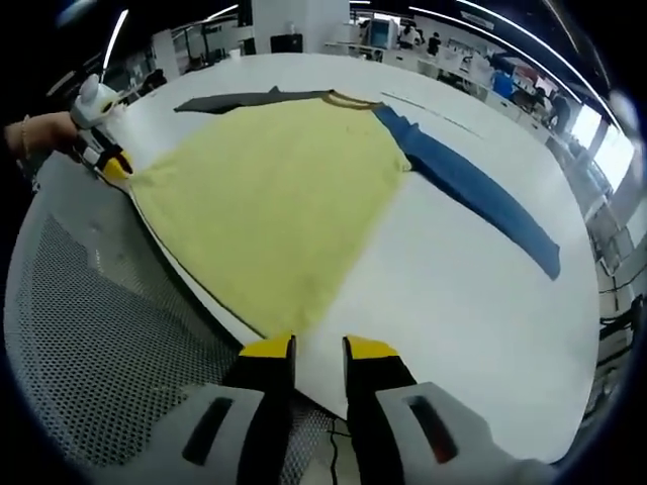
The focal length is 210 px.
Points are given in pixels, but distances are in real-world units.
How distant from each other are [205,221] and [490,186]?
0.386m

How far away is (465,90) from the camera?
2665 mm

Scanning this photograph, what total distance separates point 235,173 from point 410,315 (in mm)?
246

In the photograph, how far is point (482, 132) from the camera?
36.5cm

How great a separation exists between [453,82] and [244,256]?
4.944m

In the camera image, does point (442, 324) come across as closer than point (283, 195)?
Yes

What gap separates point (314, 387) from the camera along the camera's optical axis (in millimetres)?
123

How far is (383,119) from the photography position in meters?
0.324

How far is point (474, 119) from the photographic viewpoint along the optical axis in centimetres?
41.5

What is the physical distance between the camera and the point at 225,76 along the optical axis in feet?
2.106

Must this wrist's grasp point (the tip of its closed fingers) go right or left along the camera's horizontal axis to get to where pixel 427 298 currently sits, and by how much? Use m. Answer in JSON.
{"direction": "right", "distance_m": 0.078}

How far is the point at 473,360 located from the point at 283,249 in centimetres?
19.4

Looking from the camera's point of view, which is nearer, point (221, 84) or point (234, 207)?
point (234, 207)

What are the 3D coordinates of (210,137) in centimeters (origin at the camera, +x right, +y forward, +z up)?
(-18.7, 30.3, 18.2)

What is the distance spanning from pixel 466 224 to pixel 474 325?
11.6 centimetres

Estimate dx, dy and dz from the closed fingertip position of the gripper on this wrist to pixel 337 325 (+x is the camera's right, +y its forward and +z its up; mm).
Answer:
(2, 21, -5)

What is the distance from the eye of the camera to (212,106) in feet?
1.304

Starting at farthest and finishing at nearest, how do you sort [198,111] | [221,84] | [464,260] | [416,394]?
[221,84] → [198,111] → [464,260] → [416,394]

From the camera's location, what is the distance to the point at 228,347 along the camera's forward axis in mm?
148

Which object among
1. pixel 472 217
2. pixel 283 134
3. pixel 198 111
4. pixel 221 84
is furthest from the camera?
pixel 221 84

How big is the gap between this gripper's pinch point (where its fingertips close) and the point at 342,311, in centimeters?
2.8

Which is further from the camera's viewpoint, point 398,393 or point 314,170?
point 314,170

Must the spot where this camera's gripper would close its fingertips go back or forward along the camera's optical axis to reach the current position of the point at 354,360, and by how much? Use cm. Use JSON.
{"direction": "back", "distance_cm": 4.5}

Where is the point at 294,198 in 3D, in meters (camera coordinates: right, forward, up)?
(-0.025, 0.216, 0.046)

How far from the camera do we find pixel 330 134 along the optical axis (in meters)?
0.288

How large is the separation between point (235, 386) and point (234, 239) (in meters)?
0.148

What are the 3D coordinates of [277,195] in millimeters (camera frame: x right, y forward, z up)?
(-44, 219, 50)
